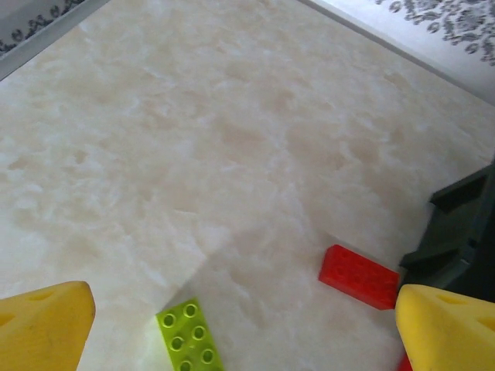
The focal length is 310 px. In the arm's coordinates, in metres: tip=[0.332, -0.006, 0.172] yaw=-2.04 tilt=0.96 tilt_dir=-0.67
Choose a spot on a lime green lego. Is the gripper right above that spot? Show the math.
Lime green lego: pixel (188, 338)
Going straight down, the gripper lands at: (192, 324)
Error right in the picture ~ -0.002 m
Error up in the picture ~ -0.009 m
Picture right, in the arm's axes = (cos(yaw), sin(yaw)) = (cos(-2.04), sin(-2.04)) = (-0.452, -0.892)
Picture up, in the arm's axes = (-sin(yaw), cos(yaw)) = (0.892, -0.452)
Move = error right * picture right + error up * picture up = -0.002 * (-0.452, -0.892) + (-0.009) * (0.892, -0.452) = (-0.007, 0.006) m
Target = tip + move = (0.332, -0.006) + (-0.007, 0.006) = (0.325, 0.000) m
Length of the move = sqrt((-0.007)**2 + 0.006**2) = 0.009 m
Lined up (within 0.02 m)? 0.009 < 0.02, so yes
